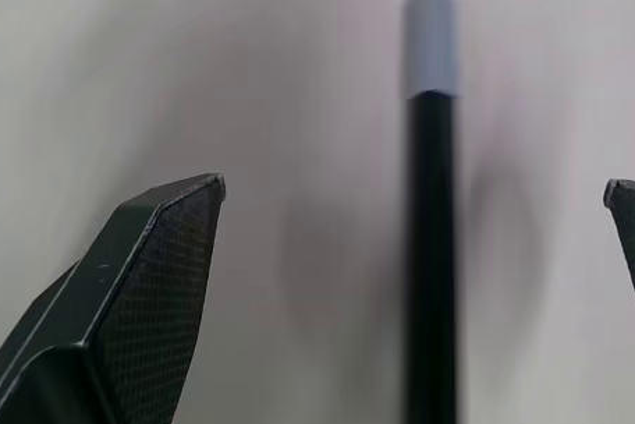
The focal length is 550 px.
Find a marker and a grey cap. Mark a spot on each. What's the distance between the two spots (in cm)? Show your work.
Marker: pixel (430, 292), depth ≈ 12.1 cm
Grey cap: pixel (430, 35), depth ≈ 15.1 cm
Gap in the image plane ≈ 6.4 cm
Depth gap = 15.1 - 12.1 = 3.0 cm
Straight-line distance = sqrt(gap in the image plane^2 + depth gap^2) = sqrt(6.4^2 + 3.0^2) = 7.1 cm
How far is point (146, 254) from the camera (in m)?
0.068
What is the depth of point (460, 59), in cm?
15.2
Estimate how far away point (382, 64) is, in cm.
14.8
